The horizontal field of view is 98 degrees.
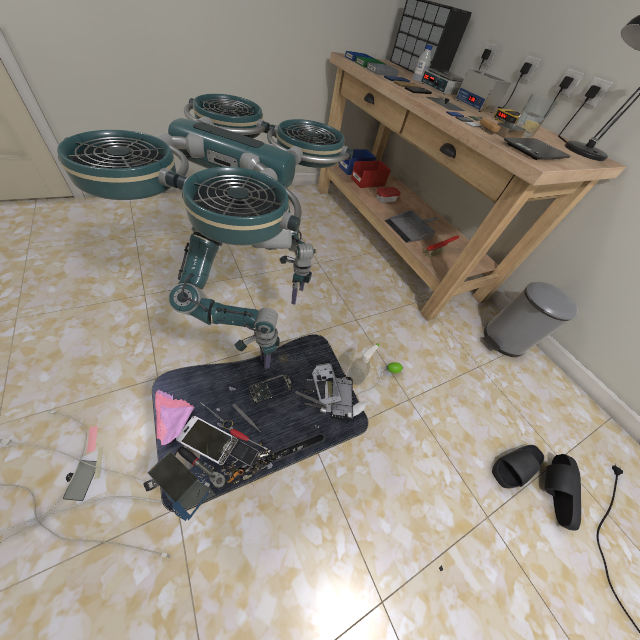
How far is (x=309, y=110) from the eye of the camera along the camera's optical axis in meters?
2.026

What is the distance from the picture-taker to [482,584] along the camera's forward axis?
923mm

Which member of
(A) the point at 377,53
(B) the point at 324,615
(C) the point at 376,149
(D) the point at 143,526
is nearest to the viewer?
(B) the point at 324,615

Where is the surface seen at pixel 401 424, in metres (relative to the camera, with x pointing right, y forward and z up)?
(0.359, 1.221, -0.460)

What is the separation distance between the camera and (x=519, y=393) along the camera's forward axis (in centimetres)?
143.4

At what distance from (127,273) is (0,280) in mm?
527

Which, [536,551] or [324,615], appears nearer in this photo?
[324,615]

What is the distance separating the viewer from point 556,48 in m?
1.292

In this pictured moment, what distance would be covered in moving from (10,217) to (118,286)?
0.875m

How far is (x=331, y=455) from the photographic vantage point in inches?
43.03

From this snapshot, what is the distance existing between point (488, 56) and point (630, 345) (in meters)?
1.674

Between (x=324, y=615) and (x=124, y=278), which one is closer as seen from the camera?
(x=324, y=615)

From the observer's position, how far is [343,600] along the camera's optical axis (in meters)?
0.842

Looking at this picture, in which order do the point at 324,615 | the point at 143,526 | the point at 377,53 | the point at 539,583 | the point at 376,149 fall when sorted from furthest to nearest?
the point at 376,149, the point at 377,53, the point at 539,583, the point at 143,526, the point at 324,615

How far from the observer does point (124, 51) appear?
1.437m

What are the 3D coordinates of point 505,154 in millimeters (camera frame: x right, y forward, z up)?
(686, 1027, 612)

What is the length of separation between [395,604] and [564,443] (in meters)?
1.056

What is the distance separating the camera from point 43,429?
0.985 m

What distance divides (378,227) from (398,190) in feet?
1.178

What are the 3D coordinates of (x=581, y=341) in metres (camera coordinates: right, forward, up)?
(1.398, 1.483, -0.115)

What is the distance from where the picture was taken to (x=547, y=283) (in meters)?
1.435

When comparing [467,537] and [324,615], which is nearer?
[324,615]

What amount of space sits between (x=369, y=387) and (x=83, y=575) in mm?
1118
